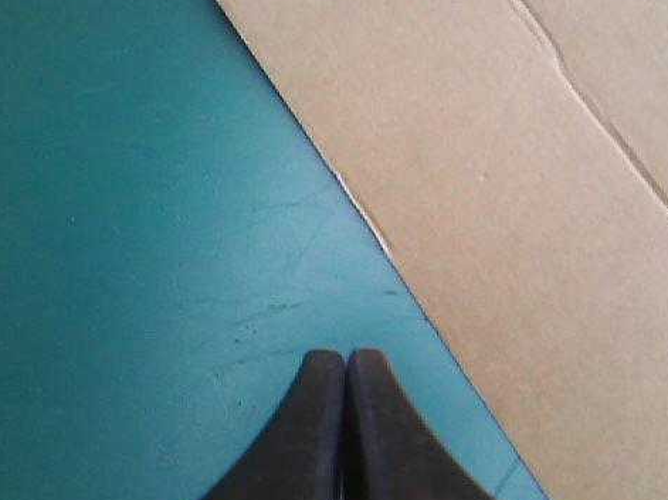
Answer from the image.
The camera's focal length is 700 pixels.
1. So how far away from us is pixel (353, 176) in this picture in inches? A rough figure will do. Just the number.
11
2. Give the depth of pixel (467, 343) relative to the camera. Use inches. A rough figure will do. Just the number.
11
3. Give me the depth of pixel (142, 470). Use inches. A rough figure will do. Just the number.
10
